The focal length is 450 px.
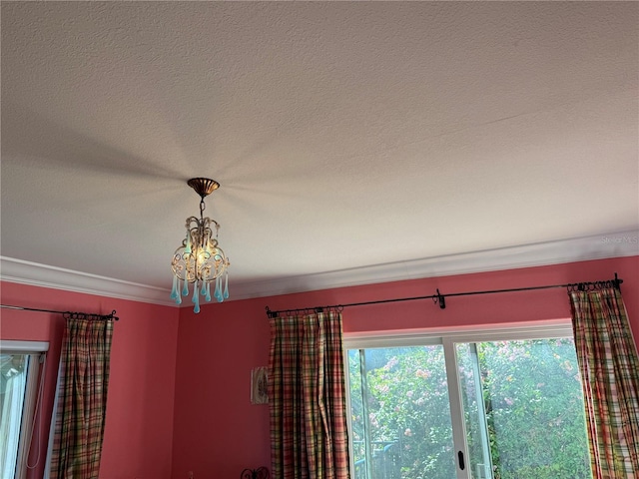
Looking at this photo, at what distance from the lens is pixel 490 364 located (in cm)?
318

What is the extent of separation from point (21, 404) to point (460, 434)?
10.2 feet

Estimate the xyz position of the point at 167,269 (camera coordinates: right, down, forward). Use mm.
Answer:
(-1160, 232, 3416)

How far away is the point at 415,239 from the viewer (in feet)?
9.19

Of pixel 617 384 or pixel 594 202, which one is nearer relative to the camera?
pixel 594 202

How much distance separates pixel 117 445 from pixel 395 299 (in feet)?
8.46

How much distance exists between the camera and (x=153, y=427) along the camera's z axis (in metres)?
4.05

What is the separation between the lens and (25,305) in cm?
321

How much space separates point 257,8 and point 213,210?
4.30 ft

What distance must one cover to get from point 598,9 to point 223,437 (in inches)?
158

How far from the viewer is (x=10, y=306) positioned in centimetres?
308

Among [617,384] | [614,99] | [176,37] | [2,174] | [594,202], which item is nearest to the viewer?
[176,37]

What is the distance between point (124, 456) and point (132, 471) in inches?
6.4

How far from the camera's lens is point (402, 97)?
1305mm

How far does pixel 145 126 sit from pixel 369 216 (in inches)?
49.1

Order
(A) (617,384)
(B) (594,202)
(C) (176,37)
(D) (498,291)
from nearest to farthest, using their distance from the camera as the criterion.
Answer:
(C) (176,37)
(B) (594,202)
(A) (617,384)
(D) (498,291)

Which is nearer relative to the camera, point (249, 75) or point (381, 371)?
point (249, 75)

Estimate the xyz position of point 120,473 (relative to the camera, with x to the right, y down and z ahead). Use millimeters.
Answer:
(-1631, 1917, 3670)

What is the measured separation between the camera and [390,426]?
3.40 m

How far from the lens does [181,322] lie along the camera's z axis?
4.50m

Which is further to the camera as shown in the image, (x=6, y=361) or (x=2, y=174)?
(x=6, y=361)

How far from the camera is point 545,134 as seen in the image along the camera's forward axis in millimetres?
1538

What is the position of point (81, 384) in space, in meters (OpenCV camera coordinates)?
(-1.76, 1.07, 3.32)
